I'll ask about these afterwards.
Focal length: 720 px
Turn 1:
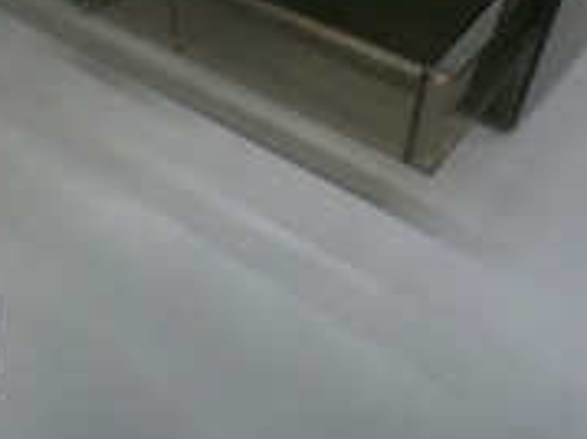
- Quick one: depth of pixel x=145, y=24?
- 0.197 metres.
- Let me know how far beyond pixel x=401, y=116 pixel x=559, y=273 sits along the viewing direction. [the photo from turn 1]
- 0.031 metres.
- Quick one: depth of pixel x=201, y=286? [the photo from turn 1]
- 0.186 metres.
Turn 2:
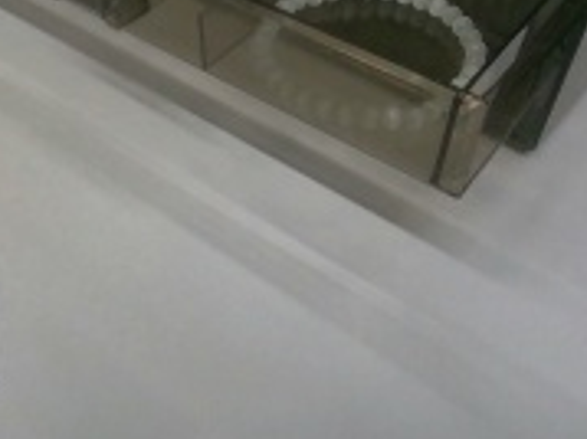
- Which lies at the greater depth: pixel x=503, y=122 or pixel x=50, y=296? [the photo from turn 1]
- Pixel x=503, y=122.
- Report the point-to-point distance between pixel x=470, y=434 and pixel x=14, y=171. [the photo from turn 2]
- 0.148 metres.
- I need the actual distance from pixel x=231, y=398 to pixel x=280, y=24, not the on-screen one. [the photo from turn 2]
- 0.090 metres.
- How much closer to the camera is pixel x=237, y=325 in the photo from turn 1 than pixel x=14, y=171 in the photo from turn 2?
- 0.033 metres.
